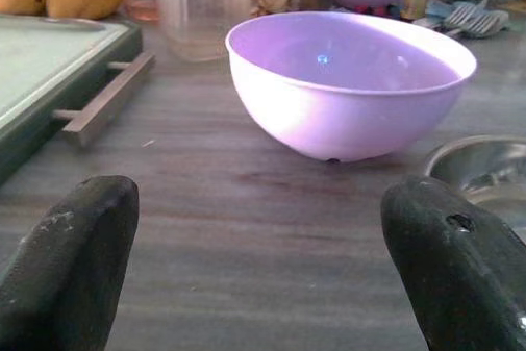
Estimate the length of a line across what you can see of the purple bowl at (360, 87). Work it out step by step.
Physical size ≈ 11.3 cm
Edges: (233, 81), (459, 92)
Size in pixels = √((459 − 233)² + (92 − 81)²) = 226 px
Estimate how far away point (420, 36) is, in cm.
26.8
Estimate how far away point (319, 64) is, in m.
0.292
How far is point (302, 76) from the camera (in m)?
0.287
